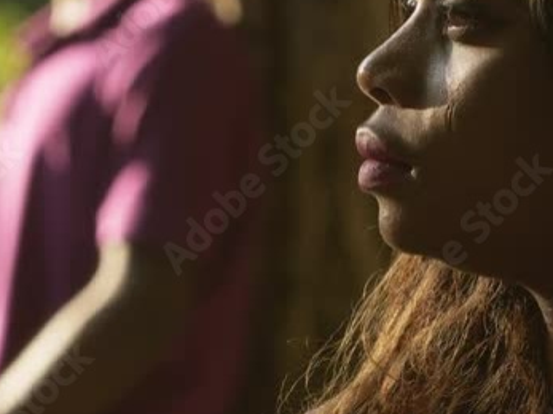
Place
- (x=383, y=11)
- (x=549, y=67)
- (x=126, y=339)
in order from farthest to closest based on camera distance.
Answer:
(x=383, y=11) → (x=126, y=339) → (x=549, y=67)

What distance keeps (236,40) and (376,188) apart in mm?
3988

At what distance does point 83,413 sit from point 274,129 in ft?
4.00

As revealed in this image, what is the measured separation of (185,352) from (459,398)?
367 cm

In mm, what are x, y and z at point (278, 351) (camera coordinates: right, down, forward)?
(3, 264, 8092)

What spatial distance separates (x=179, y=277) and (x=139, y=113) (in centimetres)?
28

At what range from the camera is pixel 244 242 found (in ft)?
24.9

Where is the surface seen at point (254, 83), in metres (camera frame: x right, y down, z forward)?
(-0.04, -0.21, 7.55)

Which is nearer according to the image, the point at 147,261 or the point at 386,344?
the point at 386,344

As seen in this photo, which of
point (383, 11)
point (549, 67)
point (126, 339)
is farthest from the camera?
point (383, 11)

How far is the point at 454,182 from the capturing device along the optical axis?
139 inches

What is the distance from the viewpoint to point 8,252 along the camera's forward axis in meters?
7.44

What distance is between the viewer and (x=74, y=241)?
24.1 ft

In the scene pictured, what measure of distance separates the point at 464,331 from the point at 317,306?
435 centimetres

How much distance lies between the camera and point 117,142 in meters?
7.25

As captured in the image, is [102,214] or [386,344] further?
[102,214]

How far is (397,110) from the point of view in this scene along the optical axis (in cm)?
357

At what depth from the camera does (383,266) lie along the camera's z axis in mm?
8170

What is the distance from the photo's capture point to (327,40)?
8267 millimetres

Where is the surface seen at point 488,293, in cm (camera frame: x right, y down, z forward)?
(18, 8, 385)

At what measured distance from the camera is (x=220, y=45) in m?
7.41

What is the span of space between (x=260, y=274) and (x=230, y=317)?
1.35 ft

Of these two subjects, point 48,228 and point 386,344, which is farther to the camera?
point 48,228
